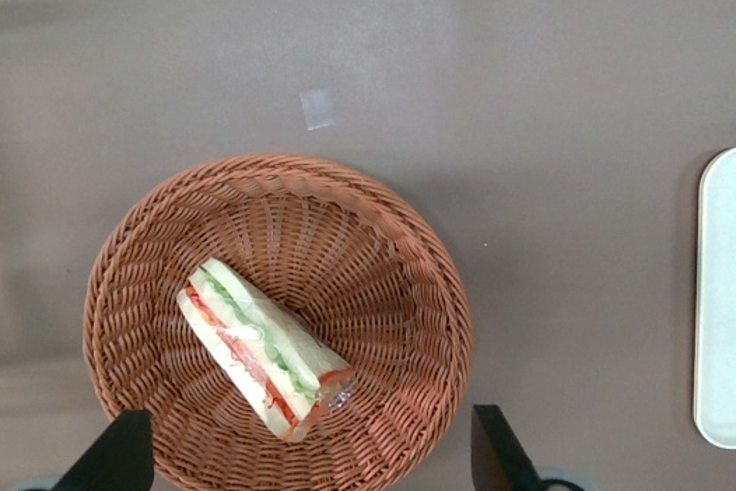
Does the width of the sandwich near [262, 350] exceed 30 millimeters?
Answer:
yes
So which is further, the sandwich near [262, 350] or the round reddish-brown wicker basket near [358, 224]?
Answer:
The round reddish-brown wicker basket is more distant.
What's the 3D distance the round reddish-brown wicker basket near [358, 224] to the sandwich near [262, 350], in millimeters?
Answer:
Looks like 128 millimeters.
